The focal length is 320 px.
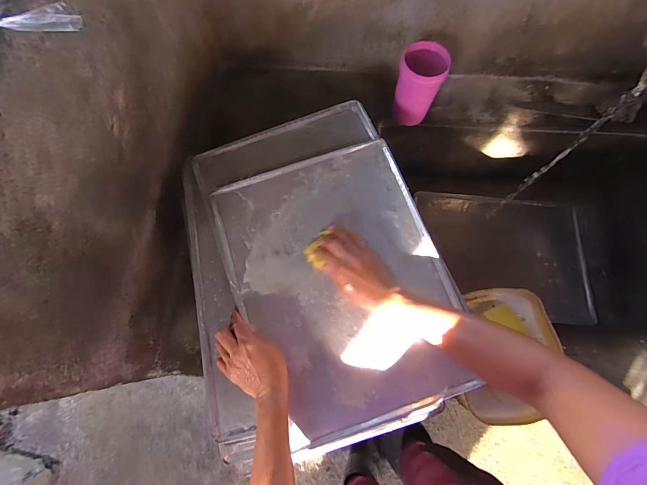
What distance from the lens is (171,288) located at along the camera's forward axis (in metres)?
0.592

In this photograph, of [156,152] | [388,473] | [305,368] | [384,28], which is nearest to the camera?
[305,368]

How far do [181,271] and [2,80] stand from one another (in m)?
0.388

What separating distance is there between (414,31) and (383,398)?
68.1 cm

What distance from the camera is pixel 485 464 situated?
1119mm

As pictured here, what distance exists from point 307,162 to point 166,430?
117.4 cm

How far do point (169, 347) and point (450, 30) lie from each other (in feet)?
2.670

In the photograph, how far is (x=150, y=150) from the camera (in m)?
0.519

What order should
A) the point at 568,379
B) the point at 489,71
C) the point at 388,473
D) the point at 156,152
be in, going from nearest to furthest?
the point at 568,379 → the point at 156,152 → the point at 489,71 → the point at 388,473

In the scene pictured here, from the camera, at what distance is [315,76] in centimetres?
73.7

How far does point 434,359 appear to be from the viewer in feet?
1.542

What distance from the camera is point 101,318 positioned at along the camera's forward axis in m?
0.432

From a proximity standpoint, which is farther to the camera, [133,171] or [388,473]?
[388,473]

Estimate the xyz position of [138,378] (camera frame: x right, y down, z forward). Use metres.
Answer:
(-0.305, 0.225, 0.524)

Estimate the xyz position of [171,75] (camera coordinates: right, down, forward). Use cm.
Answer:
(-26.5, -28.9, 55.9)

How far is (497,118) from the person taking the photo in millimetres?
707

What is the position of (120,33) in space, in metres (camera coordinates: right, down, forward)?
(-0.271, -0.278, 0.429)

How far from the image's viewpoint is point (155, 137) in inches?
20.82

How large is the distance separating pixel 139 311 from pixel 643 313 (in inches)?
39.13

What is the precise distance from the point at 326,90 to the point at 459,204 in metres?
0.452

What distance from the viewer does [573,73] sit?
69.7 cm

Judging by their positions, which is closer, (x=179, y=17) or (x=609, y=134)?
(x=179, y=17)

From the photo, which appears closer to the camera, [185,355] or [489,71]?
[185,355]
